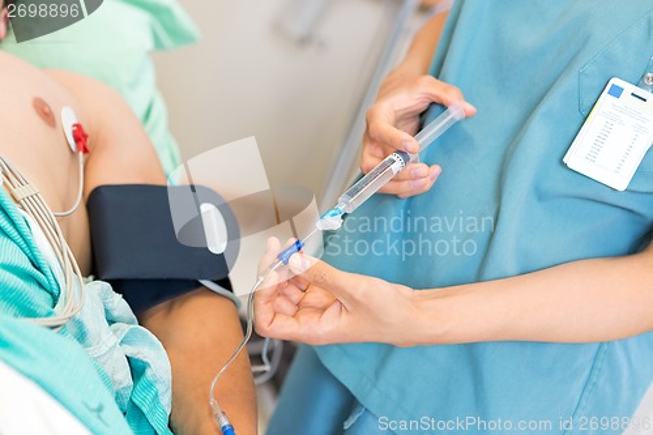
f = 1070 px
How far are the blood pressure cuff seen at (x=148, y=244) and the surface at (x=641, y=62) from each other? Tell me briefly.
Roughly 534 millimeters.
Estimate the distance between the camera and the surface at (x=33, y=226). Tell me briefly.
974 millimeters from the camera.
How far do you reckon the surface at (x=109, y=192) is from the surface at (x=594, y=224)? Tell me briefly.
Best guess: 513 millimeters.
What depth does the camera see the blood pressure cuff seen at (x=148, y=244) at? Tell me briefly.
Around 1130 millimeters.
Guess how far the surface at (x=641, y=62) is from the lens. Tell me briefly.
Roughly 1026 millimeters.
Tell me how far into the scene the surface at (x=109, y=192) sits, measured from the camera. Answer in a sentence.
The surface at (x=109, y=192) sits about 1158 millimeters away.
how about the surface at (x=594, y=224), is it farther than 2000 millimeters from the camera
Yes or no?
no
